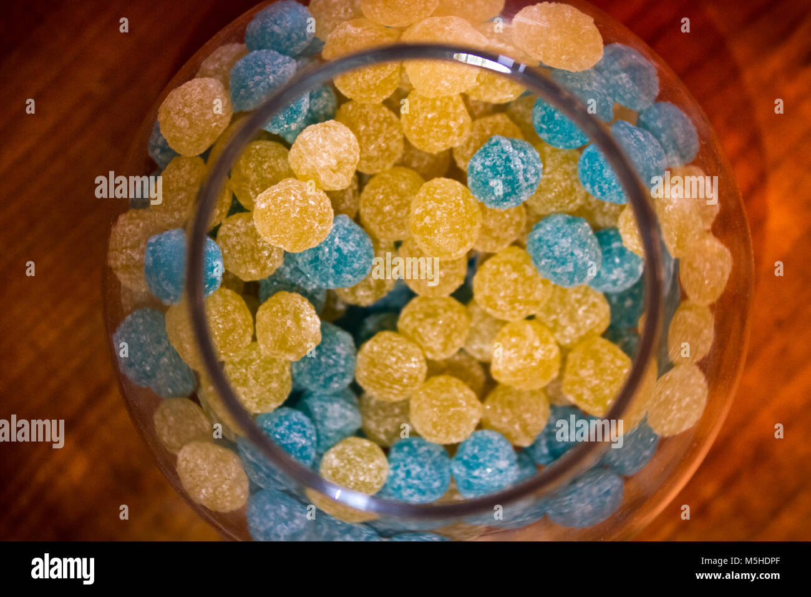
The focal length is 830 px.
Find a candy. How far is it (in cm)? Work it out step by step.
Position in the image: (338, 256)
Edges: (305, 275), (370, 239)
Apparent size = sqrt((370 - 305)^2 + (275 - 239)^2) = 74 px
Real size: about 1.5 cm
Depth = focal length * real size / apparent size = 830 * 1.5 / 74 = 16.8 cm
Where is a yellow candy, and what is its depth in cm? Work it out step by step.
Position in the image: (292, 215)
Edges: (253, 211), (332, 220)
Apparent size = sqrt((332 - 253)^2 + (220 - 211)^2) = 80 px
Real size: about 1.6 cm
Depth = focal length * real size / apparent size = 830 * 1.6 / 80 = 16.6 cm
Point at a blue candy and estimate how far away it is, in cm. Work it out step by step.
Position in the image: (635, 153)
Edges: (582, 184), (657, 141)
Apparent size = sqrt((657 - 582)^2 + (184 - 141)^2) = 86 px
Real size: about 1.7 cm
Depth = focal length * real size / apparent size = 830 * 1.7 / 86 = 16.4 cm
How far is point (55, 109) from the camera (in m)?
0.20
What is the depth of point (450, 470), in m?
0.18
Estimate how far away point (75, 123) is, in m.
0.20
